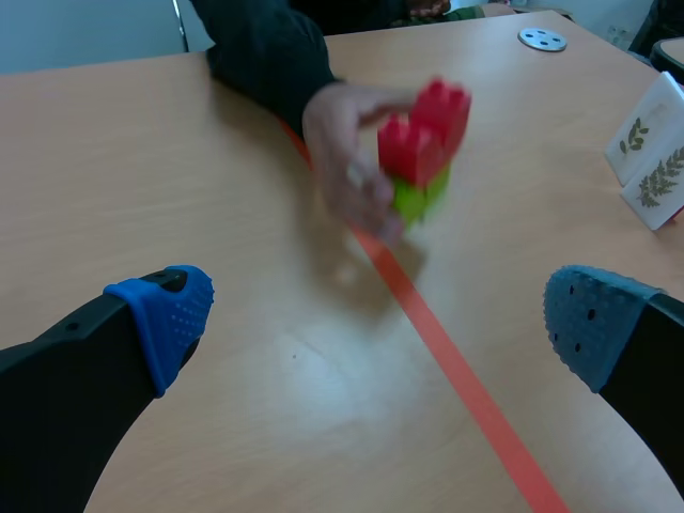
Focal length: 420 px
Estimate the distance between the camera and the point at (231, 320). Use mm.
~291 millimetres.
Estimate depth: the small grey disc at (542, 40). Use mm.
~589 millimetres.
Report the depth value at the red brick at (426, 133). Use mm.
~263 millimetres.
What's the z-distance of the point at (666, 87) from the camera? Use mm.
~381 millimetres.
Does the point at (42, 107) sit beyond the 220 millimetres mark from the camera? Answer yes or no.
Yes.
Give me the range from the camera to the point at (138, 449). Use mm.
~237 millimetres.
